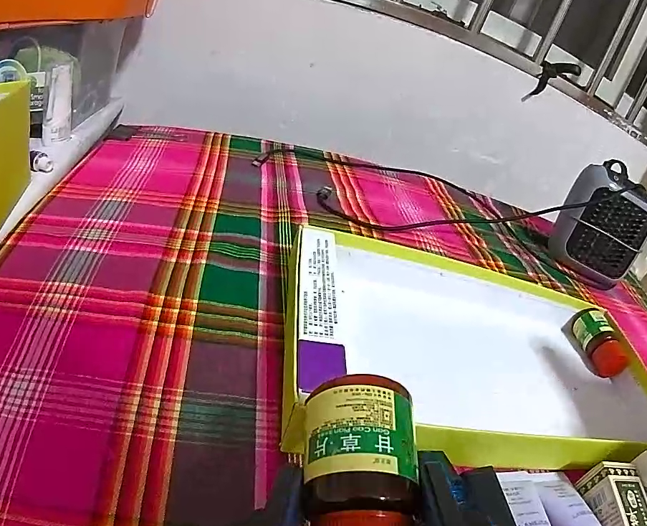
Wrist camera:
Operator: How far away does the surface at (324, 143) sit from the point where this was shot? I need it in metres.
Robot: I'd estimate 0.712 m.
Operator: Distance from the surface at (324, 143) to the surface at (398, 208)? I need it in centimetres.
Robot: Somewhere around 30.5 cm.
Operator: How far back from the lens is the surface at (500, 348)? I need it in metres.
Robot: Close to 0.289 m.
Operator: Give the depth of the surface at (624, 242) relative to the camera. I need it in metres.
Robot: That's 0.438 m.
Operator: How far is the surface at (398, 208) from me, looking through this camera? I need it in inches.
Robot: Depth: 17.8 in.
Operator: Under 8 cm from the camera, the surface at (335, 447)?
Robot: Nope.
